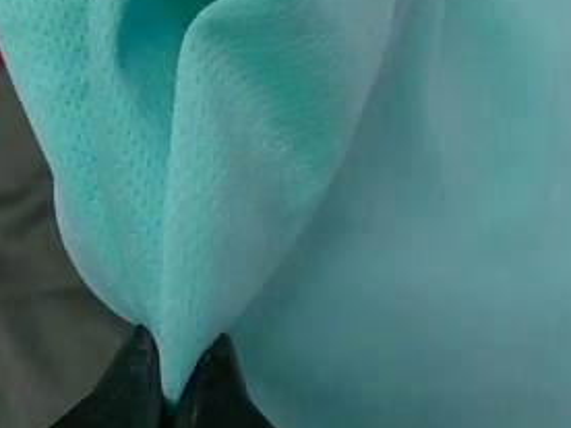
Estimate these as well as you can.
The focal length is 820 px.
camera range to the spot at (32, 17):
12 cm
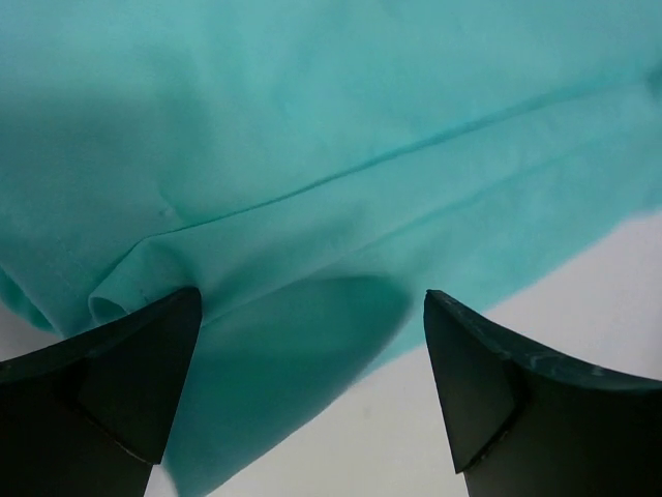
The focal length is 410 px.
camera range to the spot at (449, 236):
19 cm
